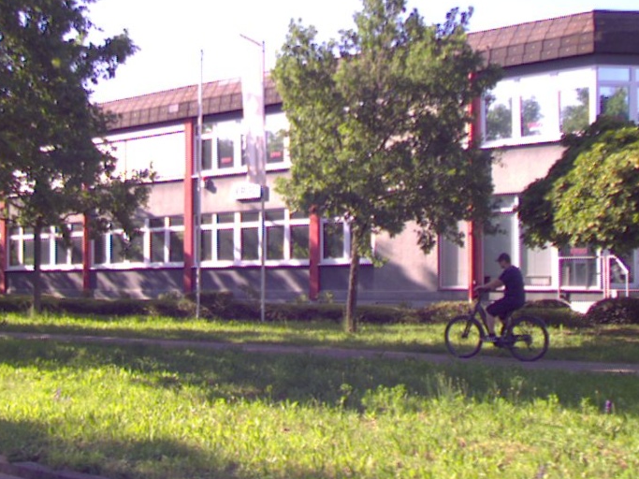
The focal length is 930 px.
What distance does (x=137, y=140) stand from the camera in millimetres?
37564

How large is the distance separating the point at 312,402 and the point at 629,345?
9686 mm

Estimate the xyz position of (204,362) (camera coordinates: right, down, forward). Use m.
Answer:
(-1.87, 1.94, 14.93)

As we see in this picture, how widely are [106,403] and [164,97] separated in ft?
90.1

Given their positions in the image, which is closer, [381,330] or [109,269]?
[381,330]

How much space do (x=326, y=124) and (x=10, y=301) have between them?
61.8 ft

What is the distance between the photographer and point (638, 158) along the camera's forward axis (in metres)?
17.6

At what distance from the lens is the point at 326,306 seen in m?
26.9

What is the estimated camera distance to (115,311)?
30.8m

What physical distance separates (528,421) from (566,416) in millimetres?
616

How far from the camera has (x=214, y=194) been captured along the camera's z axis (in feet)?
115

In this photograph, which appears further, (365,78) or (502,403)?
(365,78)

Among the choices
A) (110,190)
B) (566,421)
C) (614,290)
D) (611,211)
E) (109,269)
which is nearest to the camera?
(566,421)

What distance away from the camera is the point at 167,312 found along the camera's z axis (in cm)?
2922

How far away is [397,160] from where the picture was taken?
21.5m

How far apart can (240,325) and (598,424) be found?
17.3 m

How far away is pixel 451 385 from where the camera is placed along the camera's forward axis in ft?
39.8

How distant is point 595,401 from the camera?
33.0 feet

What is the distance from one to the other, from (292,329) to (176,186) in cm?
1396

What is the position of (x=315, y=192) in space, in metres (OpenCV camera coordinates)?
(-0.10, -0.94, 19.04)

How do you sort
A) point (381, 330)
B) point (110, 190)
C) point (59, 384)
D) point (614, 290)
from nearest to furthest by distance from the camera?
1. point (59, 384)
2. point (381, 330)
3. point (614, 290)
4. point (110, 190)

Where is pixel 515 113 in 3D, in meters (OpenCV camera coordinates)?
(5.75, -3.60, 28.26)

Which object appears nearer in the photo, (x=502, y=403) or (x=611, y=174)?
(x=502, y=403)
